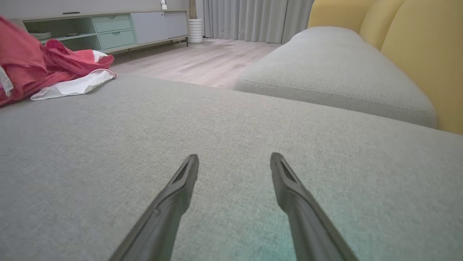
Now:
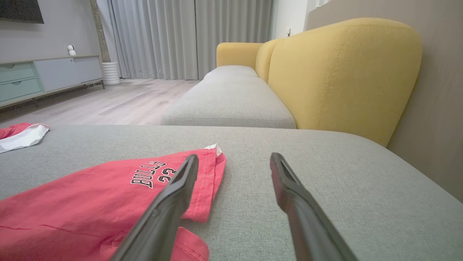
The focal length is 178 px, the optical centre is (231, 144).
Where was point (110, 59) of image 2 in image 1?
[196, 16]
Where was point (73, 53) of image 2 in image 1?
[165, 7]
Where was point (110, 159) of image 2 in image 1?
[155, 132]
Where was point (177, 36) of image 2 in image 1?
out of view
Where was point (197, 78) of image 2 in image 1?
[280, 41]
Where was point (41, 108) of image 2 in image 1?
[134, 60]
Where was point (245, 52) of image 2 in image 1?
[350, 10]
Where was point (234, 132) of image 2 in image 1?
[355, 122]
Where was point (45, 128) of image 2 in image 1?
[109, 75]
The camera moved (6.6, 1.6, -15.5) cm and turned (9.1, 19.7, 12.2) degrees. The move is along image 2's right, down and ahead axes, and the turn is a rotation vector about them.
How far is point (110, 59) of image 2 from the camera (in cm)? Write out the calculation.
Same point in image 1: (196, 16)
Lens distortion: small
With the camera's turn undone = (196, 16) rotated by (-9.1, -19.7, -12.2) degrees = (106, 56)
Parallax in x = 106 − 110 = -4 px, too small to triangulate
Estimated depth ≈ 326.3 cm
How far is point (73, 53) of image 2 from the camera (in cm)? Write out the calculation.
Same point in image 1: (165, 7)
Lens distortion: too large to triangulate
Estimated depth ≈ 248.4 cm
